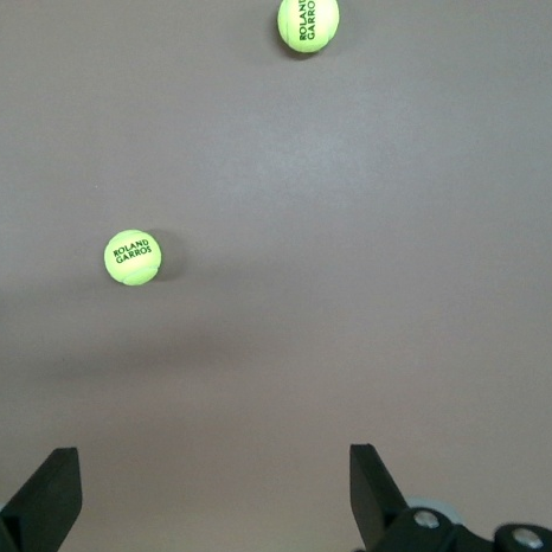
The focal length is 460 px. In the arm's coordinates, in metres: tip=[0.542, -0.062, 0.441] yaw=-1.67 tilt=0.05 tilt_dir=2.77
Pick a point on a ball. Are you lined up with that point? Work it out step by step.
Ball: at (133, 254)
Going straight down, the gripper lands at: (238, 277)
Offset right in the image ≈ -0.121 m
Offset up in the image ≈ 0.037 m
Image right, in the arm's axes = (cos(yaw), sin(yaw)) = (cos(-1.67), sin(-1.67)) = (-0.099, -0.995)
Image up, in the arm's axes = (-sin(yaw), cos(yaw)) = (0.995, -0.099)
Move = offset right * image right + offset up * image up = -0.121 * (-0.099, -0.995) + 0.037 * (0.995, -0.099) = (0.049, 0.117) m
New position = tip + move = (0.542, -0.062) + (0.049, 0.117) = (0.591, 0.055) m
Distance to move = sqrt(0.049^2 + 0.117^2) = 0.127 m
Lined up (within 0.02 m)? 0.127 >= 0.02, so no
